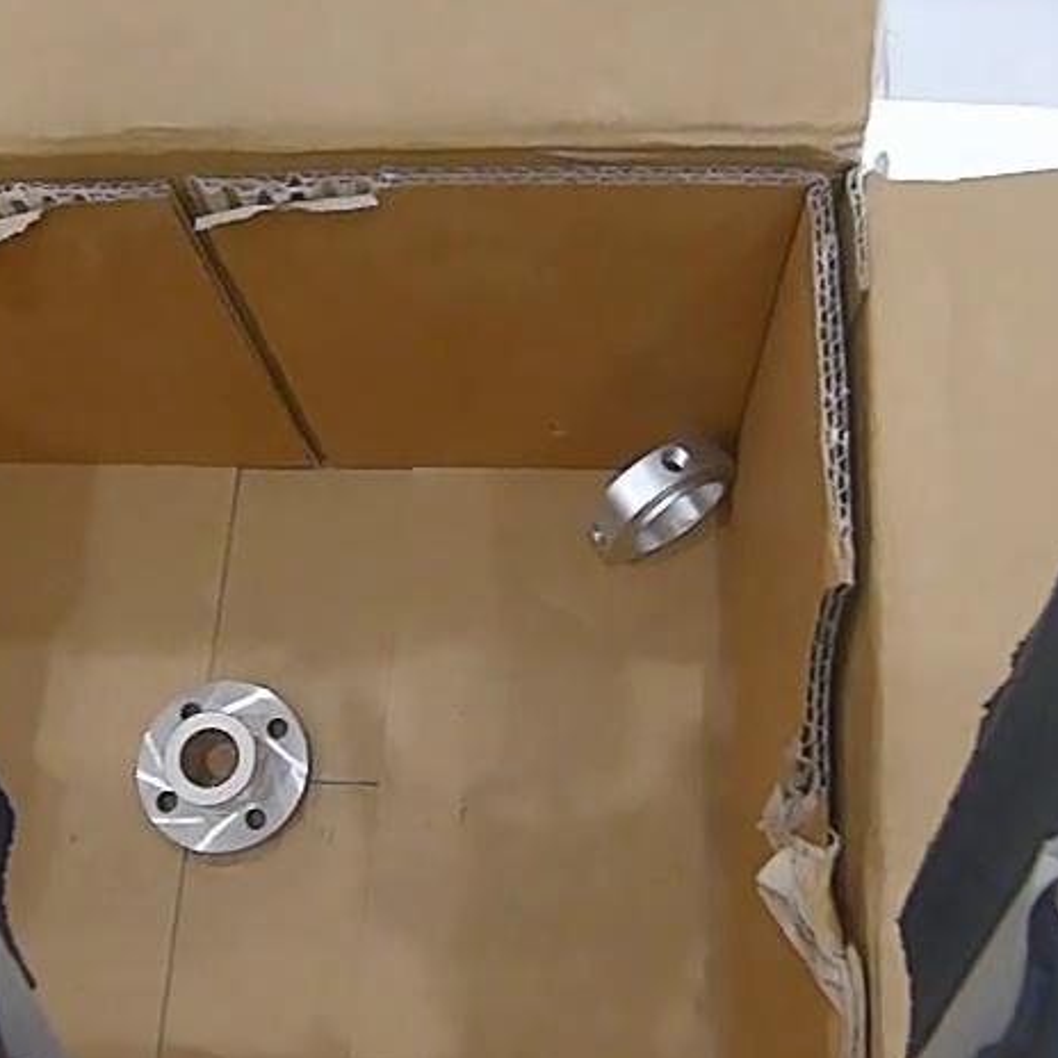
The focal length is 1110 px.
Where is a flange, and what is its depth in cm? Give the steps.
Position in the image: (220, 769)
Opposite edges: (160, 830), (285, 704)
Apparent span = √((285 - 160)² + (830 - 704)²) = 177 px
Physical span ≈ 5.4 cm
Distance = focal length × physical span / apparent span = 1110 × 5.4 / 177 = 33.9 cm
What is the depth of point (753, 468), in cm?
32.4
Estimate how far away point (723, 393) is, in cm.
33.5
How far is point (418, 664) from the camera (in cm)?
36.9
